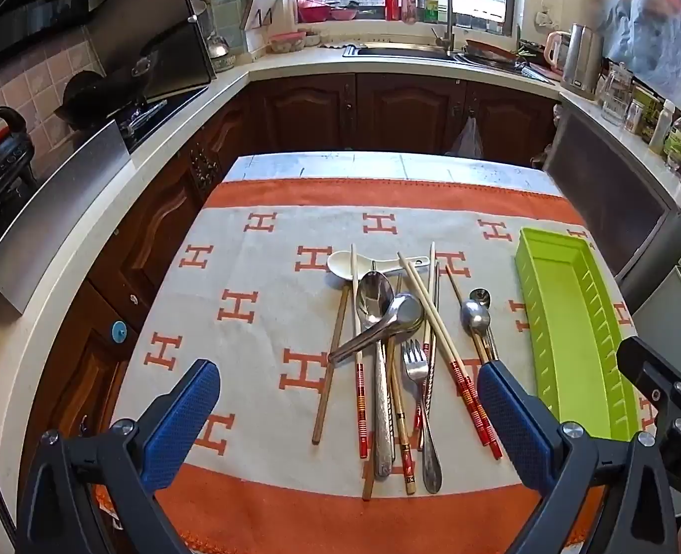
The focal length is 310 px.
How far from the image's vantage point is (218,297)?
360mm

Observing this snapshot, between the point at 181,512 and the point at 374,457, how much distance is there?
0.20m

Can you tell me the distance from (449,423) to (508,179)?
47.4 centimetres

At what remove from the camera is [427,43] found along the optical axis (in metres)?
1.08

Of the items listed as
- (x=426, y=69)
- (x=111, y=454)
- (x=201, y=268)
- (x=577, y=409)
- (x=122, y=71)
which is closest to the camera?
(x=111, y=454)

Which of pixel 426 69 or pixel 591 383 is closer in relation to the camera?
pixel 591 383

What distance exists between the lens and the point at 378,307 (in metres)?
0.31

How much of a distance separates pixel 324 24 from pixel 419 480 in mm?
1603

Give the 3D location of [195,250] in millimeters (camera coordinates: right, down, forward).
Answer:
(-214, -40, 416)

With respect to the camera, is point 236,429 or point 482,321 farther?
point 482,321

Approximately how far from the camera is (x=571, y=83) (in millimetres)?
729

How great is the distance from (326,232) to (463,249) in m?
0.19

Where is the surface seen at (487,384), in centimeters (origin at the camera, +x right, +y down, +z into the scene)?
(5.5, 4.0, 10.0)

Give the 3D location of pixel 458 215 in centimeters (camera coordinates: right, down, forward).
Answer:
(17.8, -9.3, 43.4)

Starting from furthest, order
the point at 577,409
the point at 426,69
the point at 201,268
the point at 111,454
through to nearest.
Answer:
the point at 426,69
the point at 201,268
the point at 577,409
the point at 111,454

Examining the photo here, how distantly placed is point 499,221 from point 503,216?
0.054 ft

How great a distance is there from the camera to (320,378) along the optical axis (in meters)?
0.29

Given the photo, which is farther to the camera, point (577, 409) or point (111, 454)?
point (577, 409)

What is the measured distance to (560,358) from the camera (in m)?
0.28

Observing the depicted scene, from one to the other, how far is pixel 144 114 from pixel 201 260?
0.54 meters

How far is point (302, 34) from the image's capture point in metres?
0.97

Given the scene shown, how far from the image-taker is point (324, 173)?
527 millimetres

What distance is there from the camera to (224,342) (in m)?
0.32
